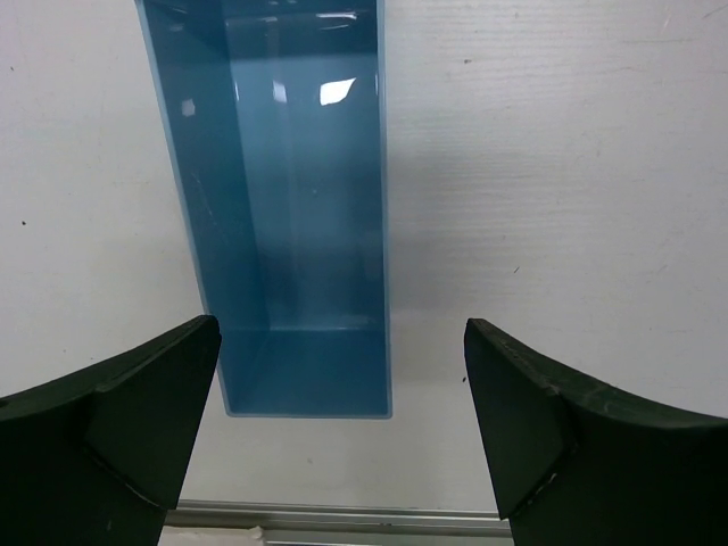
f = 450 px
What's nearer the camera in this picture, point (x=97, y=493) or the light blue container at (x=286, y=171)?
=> point (x=97, y=493)
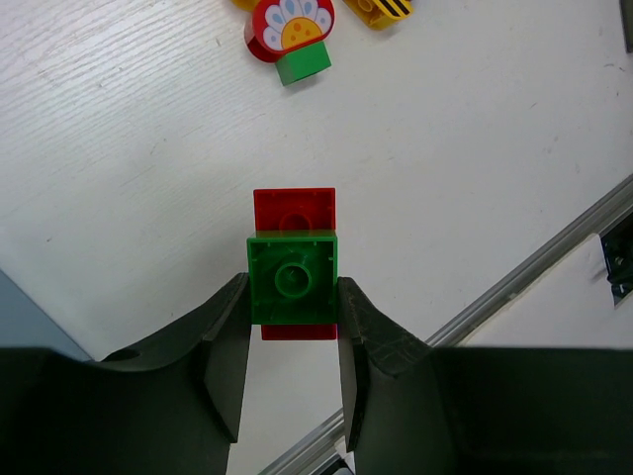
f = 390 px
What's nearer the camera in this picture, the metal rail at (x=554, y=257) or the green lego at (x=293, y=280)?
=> green lego
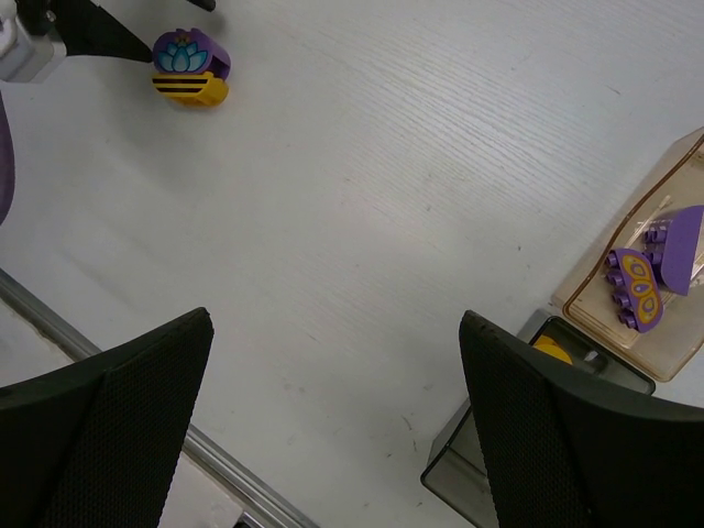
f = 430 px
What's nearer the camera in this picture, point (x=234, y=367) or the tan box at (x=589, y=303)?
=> tan box at (x=589, y=303)
